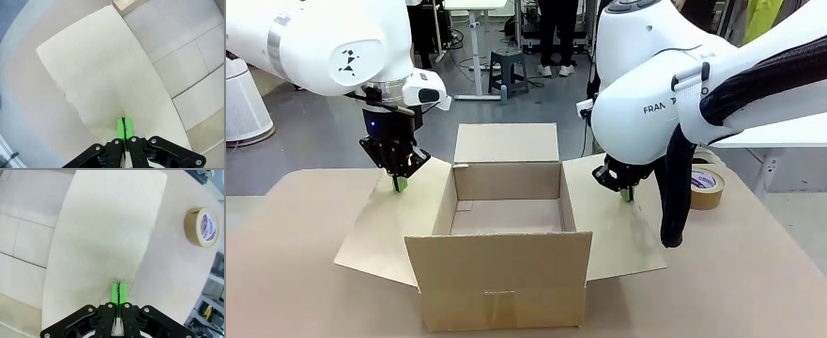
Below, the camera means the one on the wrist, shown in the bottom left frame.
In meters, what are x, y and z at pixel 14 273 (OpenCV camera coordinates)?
(-0.245, 0.041, 0.249)

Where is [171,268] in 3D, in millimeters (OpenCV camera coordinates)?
(162, 32, 323)

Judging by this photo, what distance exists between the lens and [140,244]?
0.14 m

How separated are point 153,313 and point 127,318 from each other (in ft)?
0.07

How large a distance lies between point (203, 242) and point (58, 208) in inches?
14.23

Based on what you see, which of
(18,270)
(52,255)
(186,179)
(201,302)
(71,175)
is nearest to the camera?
(52,255)

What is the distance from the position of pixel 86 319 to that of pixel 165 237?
0.912 feet

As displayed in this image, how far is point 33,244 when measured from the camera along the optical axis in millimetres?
248

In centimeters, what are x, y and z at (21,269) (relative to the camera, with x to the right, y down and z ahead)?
(-21.9, 3.1, 25.2)

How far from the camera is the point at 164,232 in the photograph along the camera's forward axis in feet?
0.97

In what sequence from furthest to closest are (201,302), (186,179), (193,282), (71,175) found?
(201,302) > (193,282) > (186,179) > (71,175)

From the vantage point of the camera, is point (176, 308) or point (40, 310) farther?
point (176, 308)

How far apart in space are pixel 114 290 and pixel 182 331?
7.8 cm

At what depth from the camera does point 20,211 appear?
22.5 centimetres

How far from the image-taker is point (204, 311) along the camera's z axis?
1430mm

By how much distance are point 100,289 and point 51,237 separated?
0.18m

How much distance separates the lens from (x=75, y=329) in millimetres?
84

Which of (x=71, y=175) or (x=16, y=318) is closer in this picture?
(x=71, y=175)

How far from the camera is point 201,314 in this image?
4.732 ft

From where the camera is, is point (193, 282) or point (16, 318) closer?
point (16, 318)

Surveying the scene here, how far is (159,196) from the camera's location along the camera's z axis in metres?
0.12

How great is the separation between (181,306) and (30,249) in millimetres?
473

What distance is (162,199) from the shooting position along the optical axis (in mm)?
277
